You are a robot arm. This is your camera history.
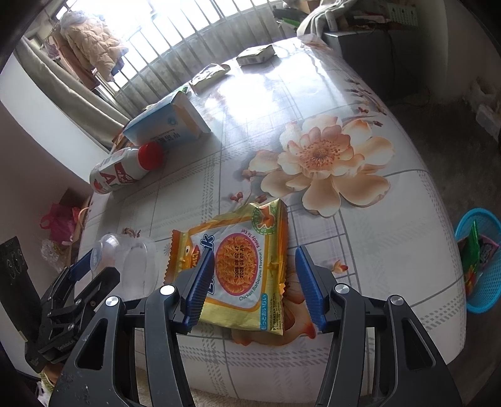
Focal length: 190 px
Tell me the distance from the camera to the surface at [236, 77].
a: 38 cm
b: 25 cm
a

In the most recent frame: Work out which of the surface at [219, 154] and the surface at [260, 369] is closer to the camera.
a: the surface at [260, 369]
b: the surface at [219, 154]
a

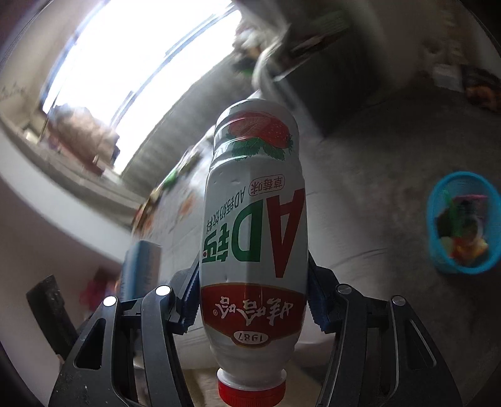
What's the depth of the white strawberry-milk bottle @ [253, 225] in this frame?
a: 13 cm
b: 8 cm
b

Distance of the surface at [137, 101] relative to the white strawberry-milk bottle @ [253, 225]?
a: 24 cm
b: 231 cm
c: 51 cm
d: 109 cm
b

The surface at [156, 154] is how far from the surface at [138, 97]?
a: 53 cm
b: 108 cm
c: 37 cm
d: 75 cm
d

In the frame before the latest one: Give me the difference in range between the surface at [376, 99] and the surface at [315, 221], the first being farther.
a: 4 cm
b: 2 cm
a

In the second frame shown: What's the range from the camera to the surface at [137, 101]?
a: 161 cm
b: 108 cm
a

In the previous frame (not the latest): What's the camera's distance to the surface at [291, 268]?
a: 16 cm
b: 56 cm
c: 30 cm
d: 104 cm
a

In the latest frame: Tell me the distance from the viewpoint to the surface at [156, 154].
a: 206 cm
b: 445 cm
a

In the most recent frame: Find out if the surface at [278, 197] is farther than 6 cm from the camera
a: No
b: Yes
b

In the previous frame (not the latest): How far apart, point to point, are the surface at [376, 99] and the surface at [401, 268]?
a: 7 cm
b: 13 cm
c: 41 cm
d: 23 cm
d

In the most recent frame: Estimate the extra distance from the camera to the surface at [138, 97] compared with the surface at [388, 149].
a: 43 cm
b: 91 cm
b

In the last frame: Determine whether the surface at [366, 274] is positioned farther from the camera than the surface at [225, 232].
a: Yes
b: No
a

